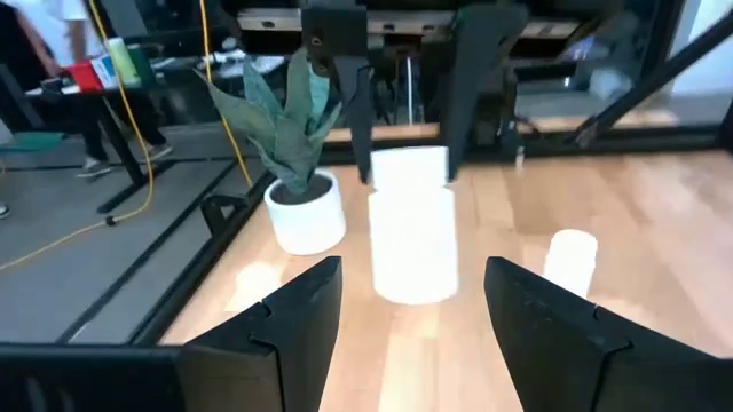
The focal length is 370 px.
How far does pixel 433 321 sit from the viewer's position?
14.12 inches

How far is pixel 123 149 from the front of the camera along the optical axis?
2476 mm

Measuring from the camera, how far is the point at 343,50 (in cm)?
17.2

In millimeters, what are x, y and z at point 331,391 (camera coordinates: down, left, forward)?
(153, 32, 310)

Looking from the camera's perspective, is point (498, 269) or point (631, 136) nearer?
point (498, 269)

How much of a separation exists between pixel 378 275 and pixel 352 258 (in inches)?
10.78

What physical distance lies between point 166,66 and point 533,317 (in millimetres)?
2253

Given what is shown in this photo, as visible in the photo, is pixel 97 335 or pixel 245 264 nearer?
pixel 245 264

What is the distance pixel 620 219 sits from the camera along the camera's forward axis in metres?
0.452

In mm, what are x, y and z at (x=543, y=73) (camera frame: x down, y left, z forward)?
(-328, -417, 888)

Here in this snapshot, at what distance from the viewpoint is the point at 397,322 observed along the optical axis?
36.3 centimetres

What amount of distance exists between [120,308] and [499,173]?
1.682 meters

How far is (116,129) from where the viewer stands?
95.44 inches

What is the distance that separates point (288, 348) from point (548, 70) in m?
0.998

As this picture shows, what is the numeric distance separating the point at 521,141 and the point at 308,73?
1.250ft

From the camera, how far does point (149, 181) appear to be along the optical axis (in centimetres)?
259.2

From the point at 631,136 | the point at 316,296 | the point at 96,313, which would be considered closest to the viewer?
the point at 316,296

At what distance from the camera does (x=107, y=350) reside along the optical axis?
0.036 metres

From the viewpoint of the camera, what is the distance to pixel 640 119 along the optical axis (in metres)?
0.634

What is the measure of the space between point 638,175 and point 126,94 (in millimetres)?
2206

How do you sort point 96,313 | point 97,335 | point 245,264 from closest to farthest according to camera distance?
point 245,264, point 97,335, point 96,313

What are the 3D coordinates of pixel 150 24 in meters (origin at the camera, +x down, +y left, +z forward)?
(-1.442, 1.707, 2.854)

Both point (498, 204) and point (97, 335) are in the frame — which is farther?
point (97, 335)
